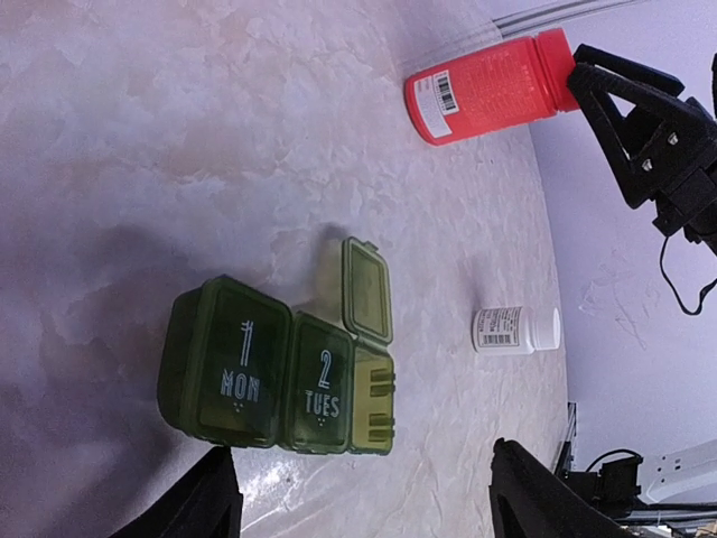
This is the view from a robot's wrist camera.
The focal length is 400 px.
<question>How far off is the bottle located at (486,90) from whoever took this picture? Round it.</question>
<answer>Depth: 20cm.</answer>
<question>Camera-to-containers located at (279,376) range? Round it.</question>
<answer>About 10cm.</answer>
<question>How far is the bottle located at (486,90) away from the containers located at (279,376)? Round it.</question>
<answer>The distance is about 19cm.</answer>
